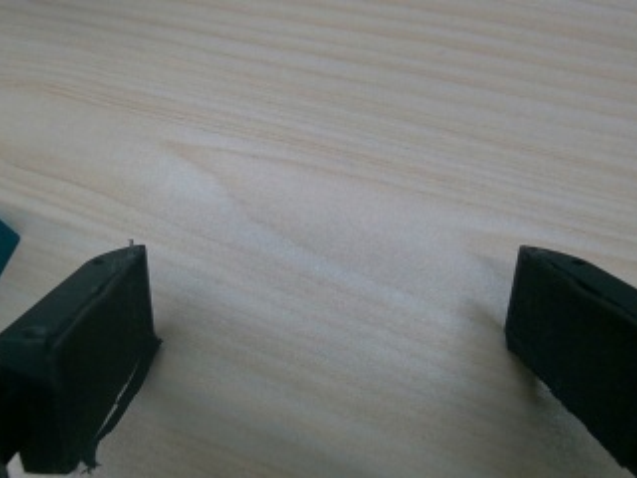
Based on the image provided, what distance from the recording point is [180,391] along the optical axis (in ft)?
0.306

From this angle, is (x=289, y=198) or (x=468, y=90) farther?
(x=468, y=90)

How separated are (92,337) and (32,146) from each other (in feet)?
0.301

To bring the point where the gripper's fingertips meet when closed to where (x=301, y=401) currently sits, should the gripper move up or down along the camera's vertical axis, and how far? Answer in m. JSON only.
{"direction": "down", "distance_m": 0.029}

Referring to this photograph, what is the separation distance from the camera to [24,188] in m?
0.117

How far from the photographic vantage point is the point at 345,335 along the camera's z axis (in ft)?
0.332

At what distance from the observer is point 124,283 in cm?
7.2

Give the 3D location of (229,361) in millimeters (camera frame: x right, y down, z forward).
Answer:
(-20, 28, 97)

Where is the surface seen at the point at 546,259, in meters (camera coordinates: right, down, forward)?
(0.042, 0.004, 0.082)

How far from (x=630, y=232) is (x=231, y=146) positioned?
11.1cm

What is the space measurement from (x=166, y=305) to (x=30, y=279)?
36 mm

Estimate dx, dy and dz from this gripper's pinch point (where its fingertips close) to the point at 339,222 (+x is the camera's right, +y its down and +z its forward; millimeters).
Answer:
(4, -11, 3)

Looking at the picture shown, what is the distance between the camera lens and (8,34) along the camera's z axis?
148 mm

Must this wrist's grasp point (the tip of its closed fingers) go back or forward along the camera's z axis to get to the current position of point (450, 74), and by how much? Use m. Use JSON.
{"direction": "forward", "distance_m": 0.033}

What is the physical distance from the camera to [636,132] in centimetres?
13.6

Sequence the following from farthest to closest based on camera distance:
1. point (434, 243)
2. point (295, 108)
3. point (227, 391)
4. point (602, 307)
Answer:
1. point (295, 108)
2. point (434, 243)
3. point (227, 391)
4. point (602, 307)

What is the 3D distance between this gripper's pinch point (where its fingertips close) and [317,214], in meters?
0.014

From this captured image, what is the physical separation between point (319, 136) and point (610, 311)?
8.7 cm

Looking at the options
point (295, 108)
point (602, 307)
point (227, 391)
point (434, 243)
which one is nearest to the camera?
point (602, 307)

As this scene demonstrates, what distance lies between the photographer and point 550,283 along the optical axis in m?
0.080

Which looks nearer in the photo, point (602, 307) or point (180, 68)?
point (602, 307)

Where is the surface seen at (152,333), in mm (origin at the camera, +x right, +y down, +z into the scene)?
(-38, 22, 97)

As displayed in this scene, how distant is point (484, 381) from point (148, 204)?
0.095m

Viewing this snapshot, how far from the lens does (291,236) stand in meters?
0.113

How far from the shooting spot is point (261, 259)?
0.110 meters

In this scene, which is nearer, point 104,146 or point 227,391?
point 227,391
